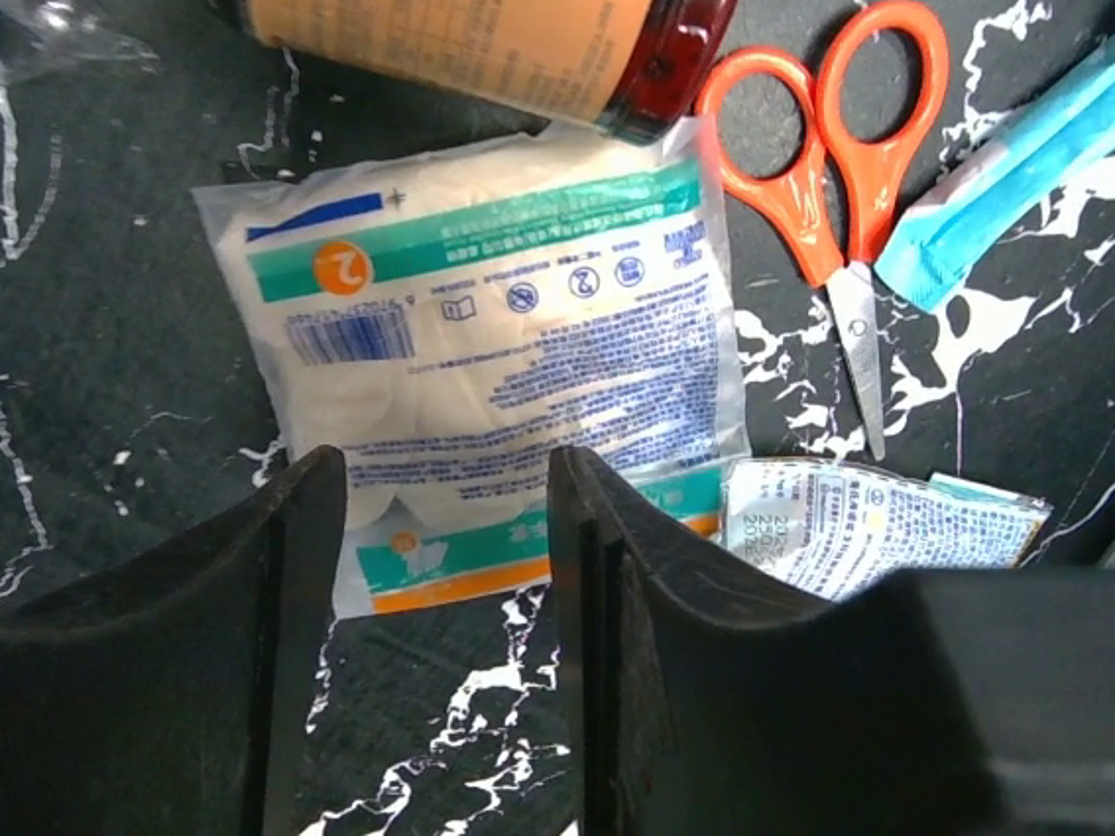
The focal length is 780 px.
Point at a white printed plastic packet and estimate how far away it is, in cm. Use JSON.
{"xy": [461, 313], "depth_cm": 13.8}
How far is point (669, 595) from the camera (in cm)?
7.3
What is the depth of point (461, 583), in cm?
17.4
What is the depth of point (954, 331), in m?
0.158
